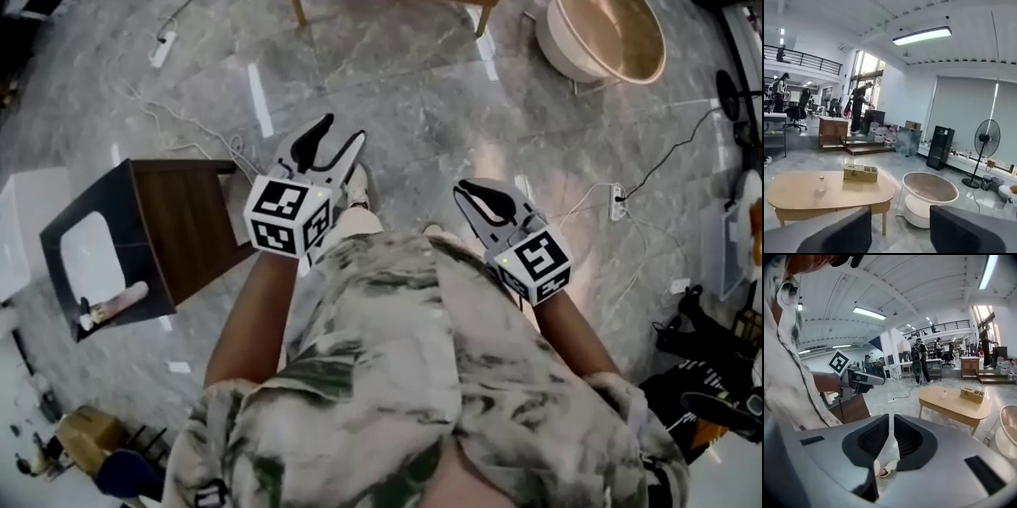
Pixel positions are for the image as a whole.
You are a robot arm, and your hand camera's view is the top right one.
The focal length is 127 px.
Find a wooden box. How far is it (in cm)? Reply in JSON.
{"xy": [861, 172], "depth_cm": 114.4}
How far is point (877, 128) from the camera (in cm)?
414.1
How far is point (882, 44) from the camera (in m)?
3.13
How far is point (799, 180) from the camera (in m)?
0.89
